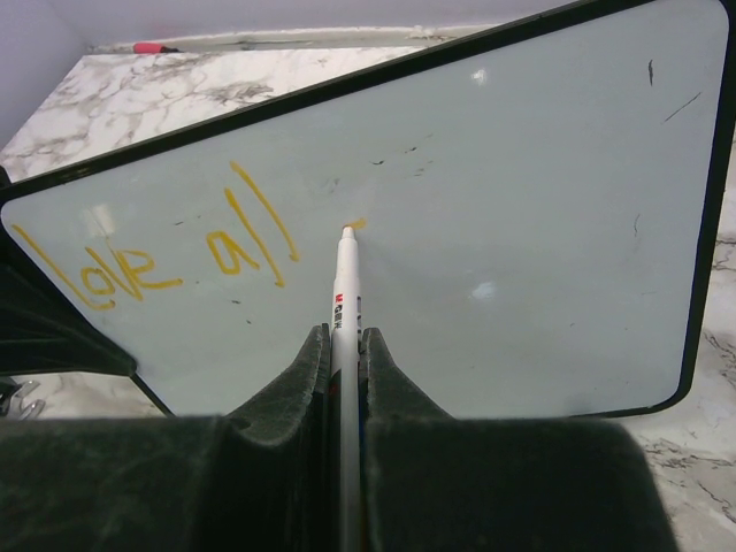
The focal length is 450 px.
[request] farther from camera: the point at 115,320 or the point at 631,522?
[reply] The point at 115,320.
[request] What distance is the point at 40,300 from the camera at?
[reply] Roughly 0.217 m.
[request] how far is it the point at 631,522 to the point at 610,260
[reply] Roughly 0.176 m.
[request] How far away from the viewer does the point at 444,130 sit?
[reply] Roughly 0.158 m.
[request] Tell me the distance between the camera and the point at 610,260.
[reply] Roughly 0.184 m.
[request] I'd like the distance from the camera to the point at 276,59.
[reply] Roughly 0.558 m.
